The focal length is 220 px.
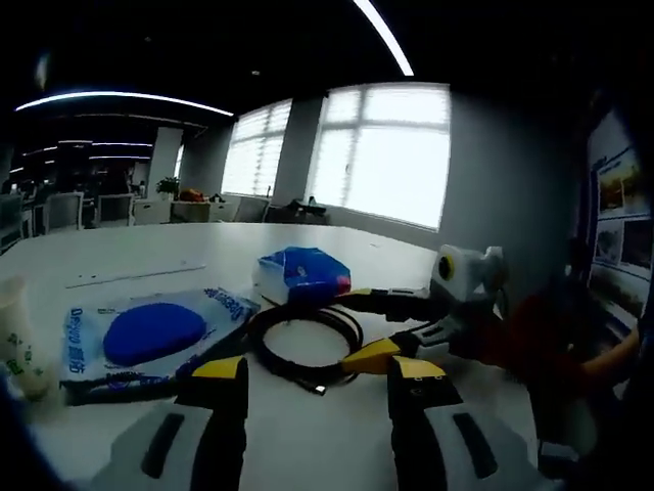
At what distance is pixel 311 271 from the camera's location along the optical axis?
1.112 feet

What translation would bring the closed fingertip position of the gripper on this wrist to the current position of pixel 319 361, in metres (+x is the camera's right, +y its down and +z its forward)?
(-0.002, 0.052, 0.076)

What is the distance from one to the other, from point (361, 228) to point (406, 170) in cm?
85.2

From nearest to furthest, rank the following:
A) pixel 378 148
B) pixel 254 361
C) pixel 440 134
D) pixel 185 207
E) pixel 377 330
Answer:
1. pixel 254 361
2. pixel 377 330
3. pixel 440 134
4. pixel 378 148
5. pixel 185 207

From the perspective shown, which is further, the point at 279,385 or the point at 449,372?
the point at 449,372

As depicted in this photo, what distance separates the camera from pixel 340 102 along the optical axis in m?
2.474

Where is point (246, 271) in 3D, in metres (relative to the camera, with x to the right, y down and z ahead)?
(-0.153, 0.025, 0.409)

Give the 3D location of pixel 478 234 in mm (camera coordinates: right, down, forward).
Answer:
(1489, -233, 1694)

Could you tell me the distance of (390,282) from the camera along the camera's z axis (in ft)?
1.660

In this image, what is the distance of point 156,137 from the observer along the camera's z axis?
141.19 inches

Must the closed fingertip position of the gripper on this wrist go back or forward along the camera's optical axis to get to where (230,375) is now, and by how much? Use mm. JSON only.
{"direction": "back", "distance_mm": 47}

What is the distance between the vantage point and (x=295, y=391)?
0.511 ft

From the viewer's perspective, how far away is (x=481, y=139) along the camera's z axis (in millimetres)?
1507

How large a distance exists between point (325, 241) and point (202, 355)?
0.787 metres

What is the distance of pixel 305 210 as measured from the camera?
2.357 metres

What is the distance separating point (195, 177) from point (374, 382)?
619.6 cm

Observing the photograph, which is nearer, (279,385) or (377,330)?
(279,385)

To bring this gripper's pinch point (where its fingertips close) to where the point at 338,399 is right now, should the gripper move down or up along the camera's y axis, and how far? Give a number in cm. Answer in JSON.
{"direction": "down", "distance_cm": 6.7}

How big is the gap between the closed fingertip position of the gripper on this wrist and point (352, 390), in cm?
8.2

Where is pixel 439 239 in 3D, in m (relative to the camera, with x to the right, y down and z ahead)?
(1.158, -0.191, 1.948)

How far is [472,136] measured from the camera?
1.566 metres

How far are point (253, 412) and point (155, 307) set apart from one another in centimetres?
15.8

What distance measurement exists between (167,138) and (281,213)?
14.952 ft

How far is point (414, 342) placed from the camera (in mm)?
159

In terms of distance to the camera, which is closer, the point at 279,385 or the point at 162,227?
the point at 279,385

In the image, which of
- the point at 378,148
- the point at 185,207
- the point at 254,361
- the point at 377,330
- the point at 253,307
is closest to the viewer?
the point at 254,361

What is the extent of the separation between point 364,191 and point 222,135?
408.6cm
